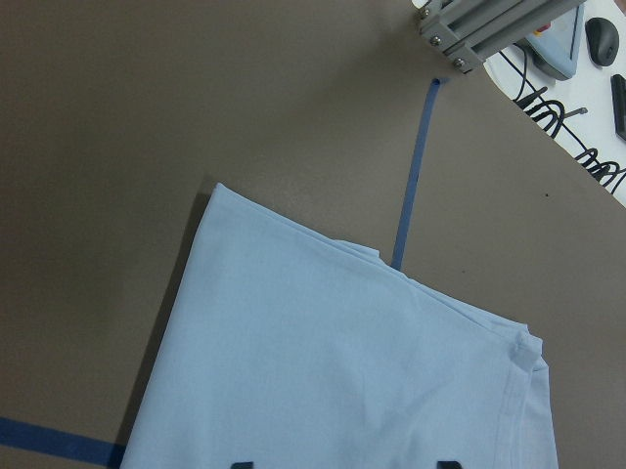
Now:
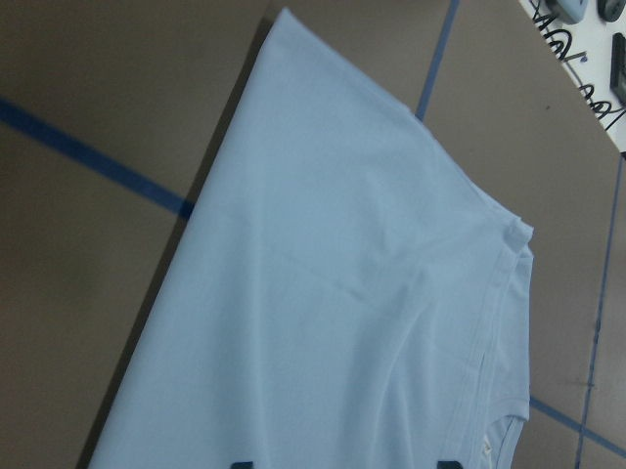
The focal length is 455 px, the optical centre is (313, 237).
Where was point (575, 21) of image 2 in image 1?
[568, 76]
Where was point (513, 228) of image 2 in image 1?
[519, 344]
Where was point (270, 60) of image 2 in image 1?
[206, 247]
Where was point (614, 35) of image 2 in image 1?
[613, 78]
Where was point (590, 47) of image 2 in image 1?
[588, 98]
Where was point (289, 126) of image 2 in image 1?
[234, 315]
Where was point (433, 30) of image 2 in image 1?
[400, 153]
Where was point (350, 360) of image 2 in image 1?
out of view
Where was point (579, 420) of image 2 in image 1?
out of view
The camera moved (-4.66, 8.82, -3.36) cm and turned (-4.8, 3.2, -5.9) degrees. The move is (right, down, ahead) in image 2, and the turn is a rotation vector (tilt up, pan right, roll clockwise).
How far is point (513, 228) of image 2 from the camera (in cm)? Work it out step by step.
Same point in image 1: (519, 344)
Lens distortion: small
With the camera's turn undone = (519, 344) rotated by (4.8, -3.2, 5.9) degrees = (476, 321)
Parallax in y = 321 - 228 = 93 px
Pixels from centre = 321 - 237 = 84 px
Depth = (focal length * move down - pixels from centre * move ahead) / parallax = (455 * 8.82 - 84 * (-3.36)) / 93 = (4013.1 - (-282.24)) / 93 = 4295.34 / 93 = 46.2 cm
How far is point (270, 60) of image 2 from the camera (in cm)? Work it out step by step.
Same point in image 1: (206, 247)
Lens distortion: small
With the camera's turn undone = (206, 247) rotated by (4.8, -3.2, 5.9) degrees = (180, 196)
Parallax in y = 196 - 60 = 136 px
Pixels from centre = 196 - 237 = -41 px
Depth = (focal length * move down - pixels from centre * move ahead) / parallax = (455 * 8.82 - (-41) * (-3.36)) / 136 = (4013.1 - 137.76) / 136 = 3875.34 / 136 = 28.5 cm
